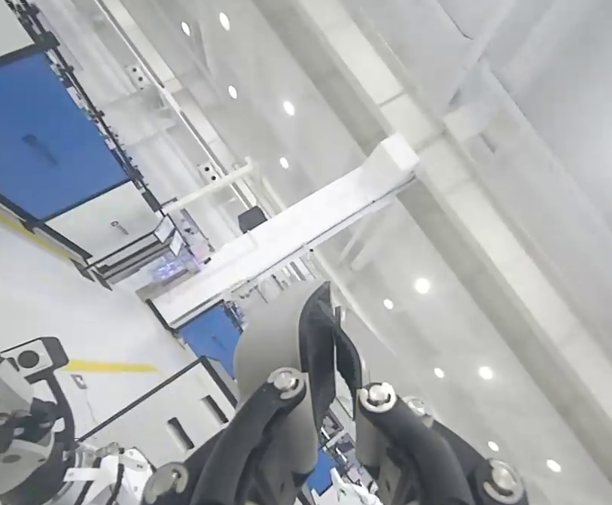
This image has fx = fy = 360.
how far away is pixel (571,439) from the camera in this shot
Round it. Around 292cm
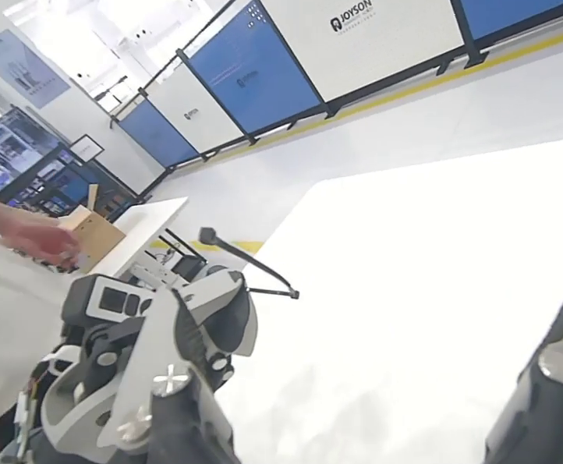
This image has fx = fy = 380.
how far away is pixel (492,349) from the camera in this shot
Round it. Around 26cm
